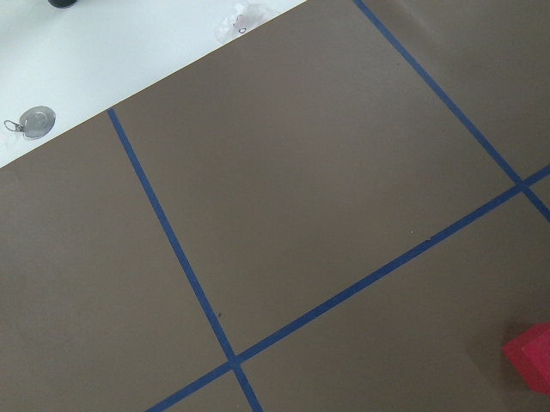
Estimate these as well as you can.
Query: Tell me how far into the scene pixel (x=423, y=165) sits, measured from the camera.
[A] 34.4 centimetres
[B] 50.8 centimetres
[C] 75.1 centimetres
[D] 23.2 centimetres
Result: [B]
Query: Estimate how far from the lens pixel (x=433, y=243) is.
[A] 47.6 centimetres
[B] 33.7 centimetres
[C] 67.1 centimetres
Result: [A]
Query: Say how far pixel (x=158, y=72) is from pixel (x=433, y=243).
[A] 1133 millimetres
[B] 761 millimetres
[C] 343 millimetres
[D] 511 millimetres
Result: [D]
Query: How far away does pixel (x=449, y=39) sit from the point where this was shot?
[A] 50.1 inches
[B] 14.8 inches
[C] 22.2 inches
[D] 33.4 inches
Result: [C]
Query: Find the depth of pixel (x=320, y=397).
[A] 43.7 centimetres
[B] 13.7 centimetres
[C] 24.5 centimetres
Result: [A]
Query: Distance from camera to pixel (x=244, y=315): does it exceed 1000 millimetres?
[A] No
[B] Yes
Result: [A]
